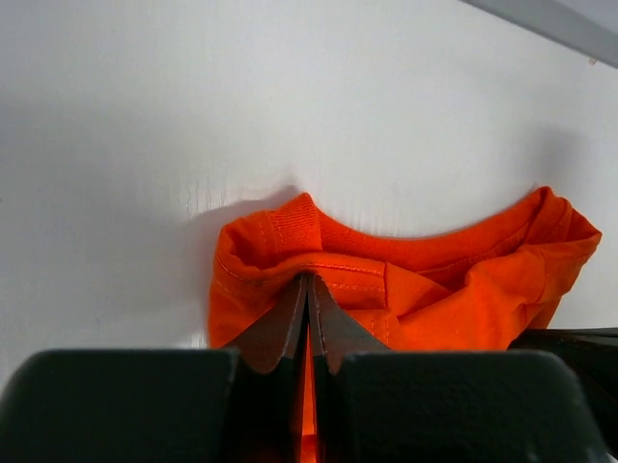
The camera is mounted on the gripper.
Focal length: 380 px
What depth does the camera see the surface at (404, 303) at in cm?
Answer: 17.8
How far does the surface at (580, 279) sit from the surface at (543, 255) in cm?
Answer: 10.7
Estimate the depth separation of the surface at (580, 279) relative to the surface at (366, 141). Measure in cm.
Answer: 12.2
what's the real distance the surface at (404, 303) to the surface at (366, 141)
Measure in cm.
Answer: 7.7
